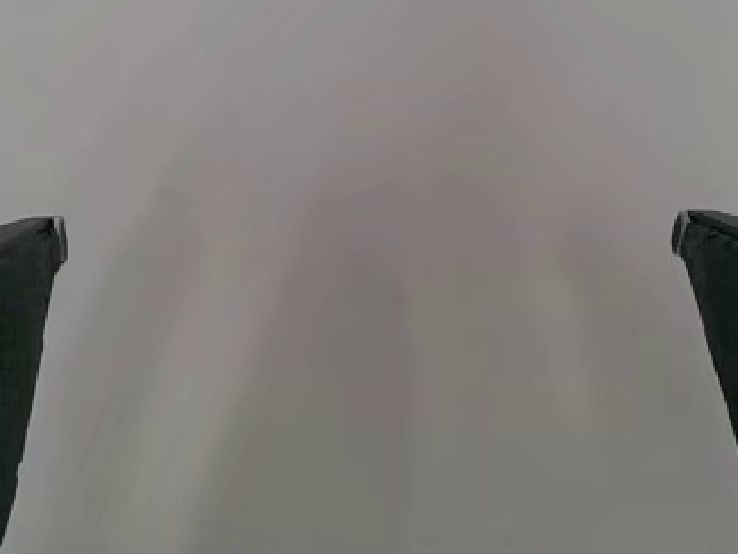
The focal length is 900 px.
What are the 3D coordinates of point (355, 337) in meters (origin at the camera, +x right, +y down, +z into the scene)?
(-0.003, 0.010, 0.161)

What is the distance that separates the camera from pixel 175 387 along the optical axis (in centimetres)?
15.4

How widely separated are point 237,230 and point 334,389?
0.043 meters

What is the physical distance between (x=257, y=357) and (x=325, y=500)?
3.0 cm

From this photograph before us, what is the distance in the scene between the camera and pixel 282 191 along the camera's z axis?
0.611ft

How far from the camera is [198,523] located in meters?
0.136

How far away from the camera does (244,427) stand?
149 millimetres

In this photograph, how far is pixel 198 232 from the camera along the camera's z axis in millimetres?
179

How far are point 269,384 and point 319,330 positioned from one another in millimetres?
14

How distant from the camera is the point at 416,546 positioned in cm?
13.1

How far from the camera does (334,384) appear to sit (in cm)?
15.5

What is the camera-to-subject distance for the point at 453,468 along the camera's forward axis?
142 mm

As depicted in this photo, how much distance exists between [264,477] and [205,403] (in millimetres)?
18

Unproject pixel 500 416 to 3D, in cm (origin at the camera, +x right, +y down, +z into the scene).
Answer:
(2.1, 2.2, 14.8)

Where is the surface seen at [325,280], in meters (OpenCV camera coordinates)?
(-0.008, 0.000, 0.170)

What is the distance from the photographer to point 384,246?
17.5 cm
